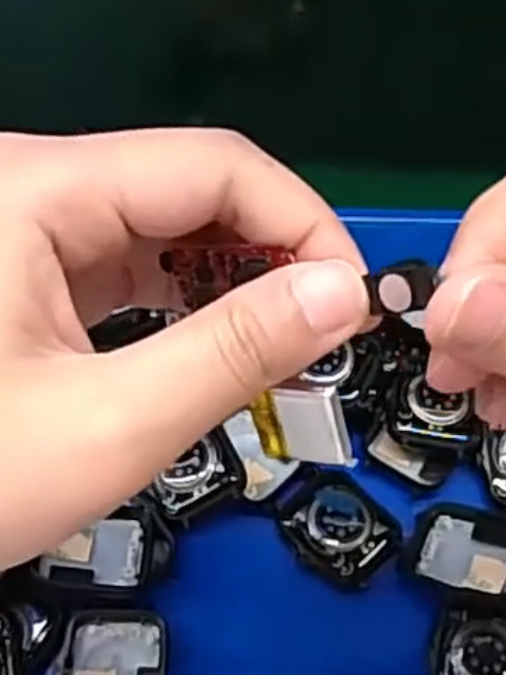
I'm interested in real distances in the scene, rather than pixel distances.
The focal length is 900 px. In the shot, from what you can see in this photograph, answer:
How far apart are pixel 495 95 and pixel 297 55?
0.380m

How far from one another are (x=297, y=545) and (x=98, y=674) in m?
0.086

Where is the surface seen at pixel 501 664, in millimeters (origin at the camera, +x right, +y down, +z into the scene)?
(88, 116, 311)

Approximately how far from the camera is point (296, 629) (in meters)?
0.325

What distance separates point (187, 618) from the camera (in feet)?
1.049

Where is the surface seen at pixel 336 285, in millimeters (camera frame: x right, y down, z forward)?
(15, -9, 162)

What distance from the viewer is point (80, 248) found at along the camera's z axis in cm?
15.5

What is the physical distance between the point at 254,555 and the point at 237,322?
0.659 feet

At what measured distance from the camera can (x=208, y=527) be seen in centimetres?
33.8

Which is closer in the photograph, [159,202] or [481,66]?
[159,202]

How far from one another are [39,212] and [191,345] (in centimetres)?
3.3

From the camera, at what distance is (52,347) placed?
150mm

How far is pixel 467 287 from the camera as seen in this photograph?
147mm

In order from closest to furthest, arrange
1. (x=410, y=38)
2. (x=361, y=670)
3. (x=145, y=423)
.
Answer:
(x=145, y=423) → (x=361, y=670) → (x=410, y=38)

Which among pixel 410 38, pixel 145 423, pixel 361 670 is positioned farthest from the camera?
pixel 410 38

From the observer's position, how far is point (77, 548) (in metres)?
0.326

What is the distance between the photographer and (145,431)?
0.474 feet

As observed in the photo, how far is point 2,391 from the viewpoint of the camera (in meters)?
0.138

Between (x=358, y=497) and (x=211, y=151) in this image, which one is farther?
(x=358, y=497)

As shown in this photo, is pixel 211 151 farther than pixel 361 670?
No

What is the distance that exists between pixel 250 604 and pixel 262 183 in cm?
20.7

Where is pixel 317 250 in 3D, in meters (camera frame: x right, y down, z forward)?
(0.012, -0.016, 0.165)
